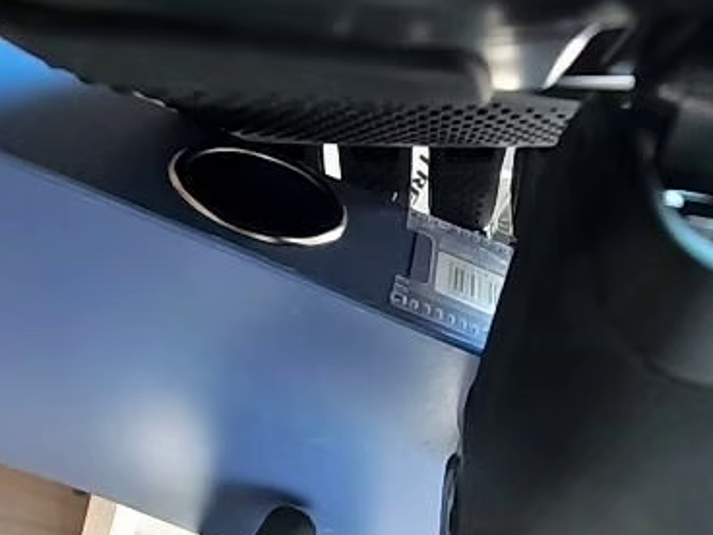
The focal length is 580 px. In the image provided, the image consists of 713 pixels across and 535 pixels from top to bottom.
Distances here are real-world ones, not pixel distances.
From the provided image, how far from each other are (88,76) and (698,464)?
0.069 meters

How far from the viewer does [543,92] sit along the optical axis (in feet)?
0.218

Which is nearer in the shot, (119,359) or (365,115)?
(365,115)

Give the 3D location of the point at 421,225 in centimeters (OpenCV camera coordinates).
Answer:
(1.0, -0.7, 9.1)

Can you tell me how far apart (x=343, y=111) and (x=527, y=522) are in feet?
0.175

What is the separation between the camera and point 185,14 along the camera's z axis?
0.052 metres

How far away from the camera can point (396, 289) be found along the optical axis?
0.265 feet

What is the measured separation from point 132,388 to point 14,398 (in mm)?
50

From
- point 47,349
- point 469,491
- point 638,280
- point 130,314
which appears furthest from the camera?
point 47,349

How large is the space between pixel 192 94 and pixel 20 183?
44mm

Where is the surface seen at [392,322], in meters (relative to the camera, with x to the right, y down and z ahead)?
(0.005, 0.007, 0.078)

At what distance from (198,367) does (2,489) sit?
47.9 cm

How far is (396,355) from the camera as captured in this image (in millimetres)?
86

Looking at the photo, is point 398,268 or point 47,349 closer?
point 398,268

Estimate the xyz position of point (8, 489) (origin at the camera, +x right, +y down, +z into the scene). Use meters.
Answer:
(-0.283, 0.183, 0.495)

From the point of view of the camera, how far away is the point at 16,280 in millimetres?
118

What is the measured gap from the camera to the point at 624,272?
46 millimetres

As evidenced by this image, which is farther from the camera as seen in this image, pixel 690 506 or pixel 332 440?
pixel 332 440

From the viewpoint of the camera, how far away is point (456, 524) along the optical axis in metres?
0.072

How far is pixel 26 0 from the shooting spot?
55 mm

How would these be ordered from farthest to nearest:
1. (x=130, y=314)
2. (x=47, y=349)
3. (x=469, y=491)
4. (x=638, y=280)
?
(x=47, y=349) > (x=130, y=314) > (x=469, y=491) > (x=638, y=280)

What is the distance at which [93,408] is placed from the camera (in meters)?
0.158
